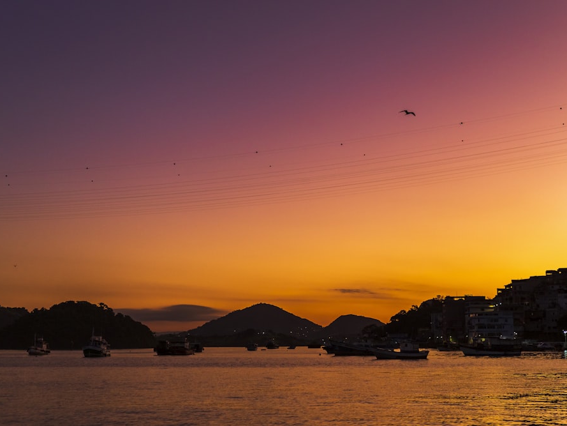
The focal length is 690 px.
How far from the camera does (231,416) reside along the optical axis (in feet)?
187

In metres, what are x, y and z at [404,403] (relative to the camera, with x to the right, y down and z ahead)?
(11.42, 17.90, 65.06)

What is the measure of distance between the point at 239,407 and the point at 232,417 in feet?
25.2

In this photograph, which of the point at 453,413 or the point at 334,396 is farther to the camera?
the point at 334,396

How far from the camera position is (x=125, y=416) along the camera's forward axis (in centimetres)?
5744

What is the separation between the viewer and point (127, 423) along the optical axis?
174 ft

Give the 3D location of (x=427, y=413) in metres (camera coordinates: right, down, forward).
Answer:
(11.83, 16.43, 56.65)

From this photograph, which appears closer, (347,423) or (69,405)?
(347,423)

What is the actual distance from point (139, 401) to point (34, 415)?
13157 millimetres

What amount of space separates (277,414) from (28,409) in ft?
78.2

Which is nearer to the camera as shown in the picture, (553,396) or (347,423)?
(347,423)

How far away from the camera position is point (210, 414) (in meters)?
58.6

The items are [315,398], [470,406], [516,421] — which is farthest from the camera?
[315,398]

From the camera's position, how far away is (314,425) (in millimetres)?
51696

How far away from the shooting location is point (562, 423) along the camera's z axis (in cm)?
4853

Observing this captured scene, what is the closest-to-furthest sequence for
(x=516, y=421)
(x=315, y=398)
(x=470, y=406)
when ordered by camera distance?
(x=516, y=421) < (x=470, y=406) < (x=315, y=398)

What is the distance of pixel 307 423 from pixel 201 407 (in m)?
14.9

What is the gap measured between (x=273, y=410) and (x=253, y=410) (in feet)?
6.35

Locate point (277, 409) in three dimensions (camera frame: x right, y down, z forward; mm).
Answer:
(-566, 17565, 61886)

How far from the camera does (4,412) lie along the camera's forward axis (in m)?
61.6

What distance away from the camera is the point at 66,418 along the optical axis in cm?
5630

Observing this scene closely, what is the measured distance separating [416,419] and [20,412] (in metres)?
34.4

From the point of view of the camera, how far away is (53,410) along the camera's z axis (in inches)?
2468
